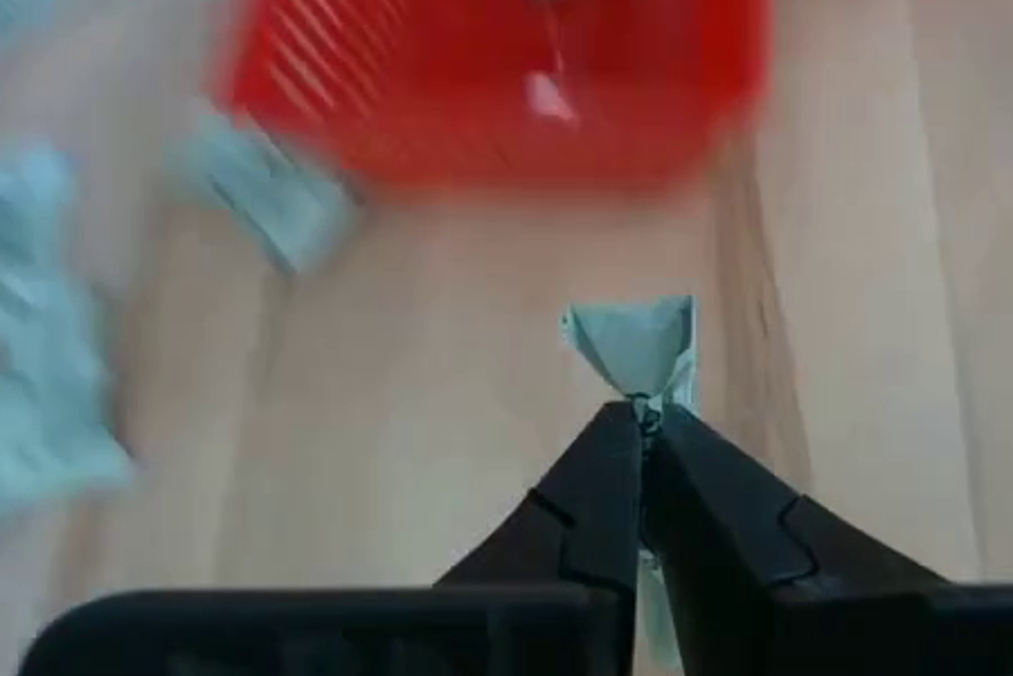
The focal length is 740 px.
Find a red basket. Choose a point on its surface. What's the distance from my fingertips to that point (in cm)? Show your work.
Where the fingertips would meet: at (659, 444), depth ≈ 10.9 cm
Red basket: at (442, 77), depth ≈ 21.1 cm
Ahead = object depth - fingertip depth = 21.1 - 10.9 = 10.2 cm
Right of the fingertips ≈ -5.3 cm
Down from the fingertips ≈ -8.8 cm
Straight-line distance = √(ahead² + right² + down²) = √(10.2² + (-5.3)² + (-8.8)²) = 14.5 cm
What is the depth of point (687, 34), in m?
0.207
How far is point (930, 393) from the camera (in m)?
0.172
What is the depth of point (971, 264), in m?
0.181
